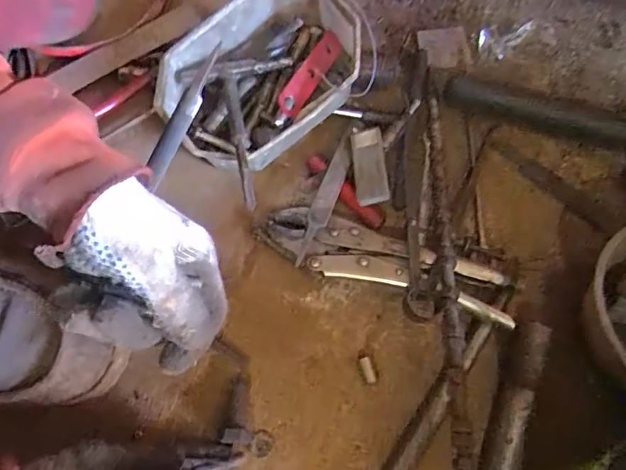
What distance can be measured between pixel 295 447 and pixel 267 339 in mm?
85

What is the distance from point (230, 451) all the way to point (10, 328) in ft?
0.60

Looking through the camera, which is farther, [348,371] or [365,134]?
[365,134]

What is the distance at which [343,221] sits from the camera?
0.43 m

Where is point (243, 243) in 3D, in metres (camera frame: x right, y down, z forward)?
(-0.062, 0.008, 0.434)

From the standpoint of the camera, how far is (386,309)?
0.41 metres

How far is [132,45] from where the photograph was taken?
1.555ft

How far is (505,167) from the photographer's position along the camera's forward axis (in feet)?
1.44

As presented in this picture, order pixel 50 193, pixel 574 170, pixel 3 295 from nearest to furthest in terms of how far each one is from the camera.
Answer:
pixel 50 193
pixel 3 295
pixel 574 170

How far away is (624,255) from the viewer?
0.34 metres

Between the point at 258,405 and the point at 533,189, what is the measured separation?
29.8 centimetres

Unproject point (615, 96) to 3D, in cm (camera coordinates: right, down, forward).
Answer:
(28.1, -12.9, 45.1)

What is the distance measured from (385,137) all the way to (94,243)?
27.6 centimetres

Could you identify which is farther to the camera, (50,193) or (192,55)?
(192,55)

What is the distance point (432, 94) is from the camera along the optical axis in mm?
470

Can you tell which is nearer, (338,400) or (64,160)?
(64,160)

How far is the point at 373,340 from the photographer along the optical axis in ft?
1.30

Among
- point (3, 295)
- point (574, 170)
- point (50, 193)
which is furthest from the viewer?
point (574, 170)

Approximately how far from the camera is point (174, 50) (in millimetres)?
423

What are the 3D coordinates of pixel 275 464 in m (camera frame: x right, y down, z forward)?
(-0.028, 0.171, 0.363)

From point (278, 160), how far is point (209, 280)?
0.17m

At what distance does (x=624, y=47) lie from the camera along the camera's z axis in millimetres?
479

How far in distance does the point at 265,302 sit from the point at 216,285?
0.09m
